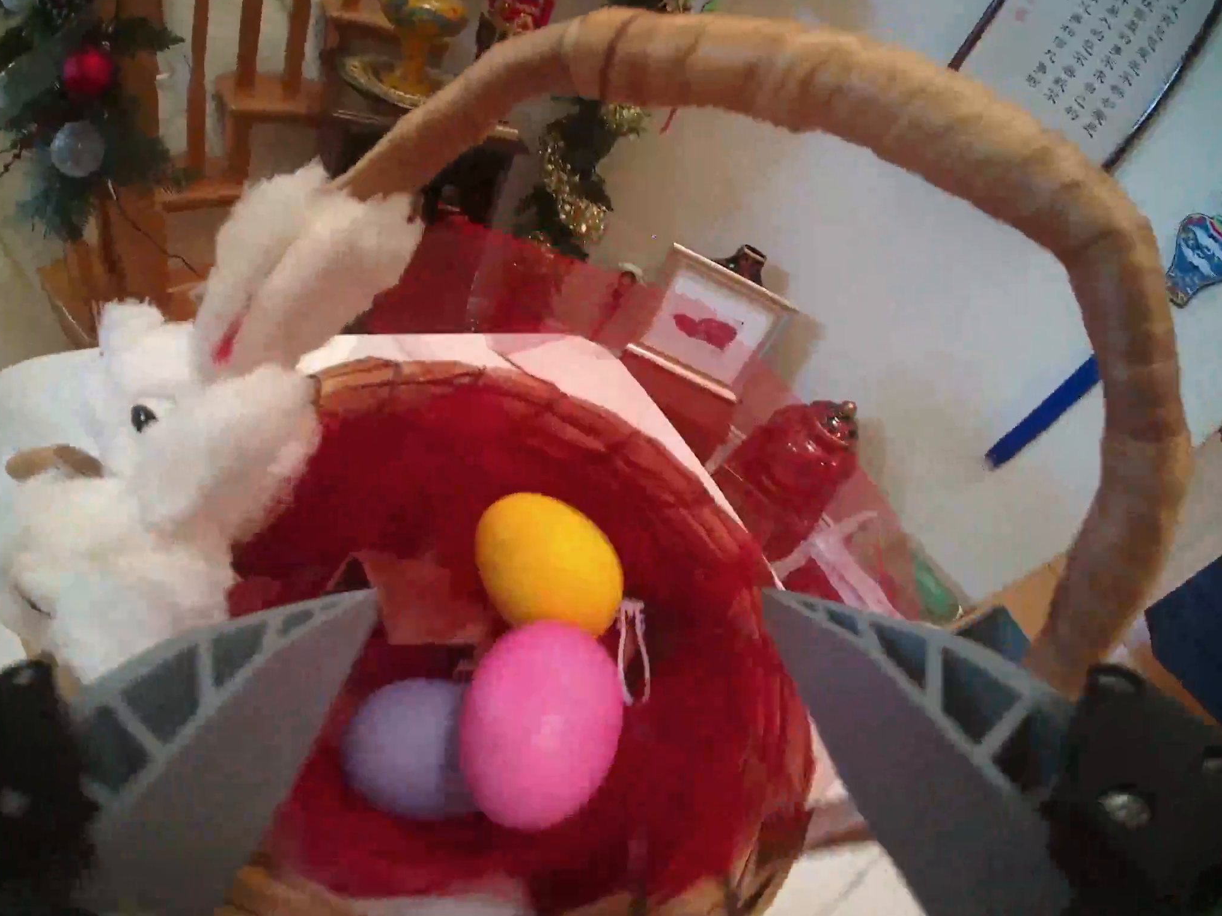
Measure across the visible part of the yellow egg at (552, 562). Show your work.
Real size ~ 4.6 cm
Endpoints: (475, 554), (621, 570)
Apparent size = sqrt((621 - 475)**2 + (570 - 554)**2) = 147 px
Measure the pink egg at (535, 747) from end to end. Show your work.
Real size ~ 4.8 cm
Endpoints: (519, 828), (560, 623)
Apparent size = sqrt((560 - 519)**2 + (828 - 623)**2) = 209 px
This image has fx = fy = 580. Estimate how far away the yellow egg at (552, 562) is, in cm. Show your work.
Distance = focal length * real size / apparent size = 580 * 4.6 / 147 = 18.1 cm
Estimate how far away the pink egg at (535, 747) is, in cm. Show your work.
Distance = focal length * real size / apparent size = 580 * 4.8 / 209 = 13.3 cm
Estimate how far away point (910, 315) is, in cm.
122.3
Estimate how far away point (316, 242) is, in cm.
11.4
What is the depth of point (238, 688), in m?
0.072
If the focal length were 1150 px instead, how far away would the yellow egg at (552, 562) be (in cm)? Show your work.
Distance = focal length * real size / apparent size = 1150 * 4.6 / 147 = 36.0 cm
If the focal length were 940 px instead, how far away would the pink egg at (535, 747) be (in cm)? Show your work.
Distance = focal length * real size / apparent size = 940 * 4.8 / 209 = 21.6 cm
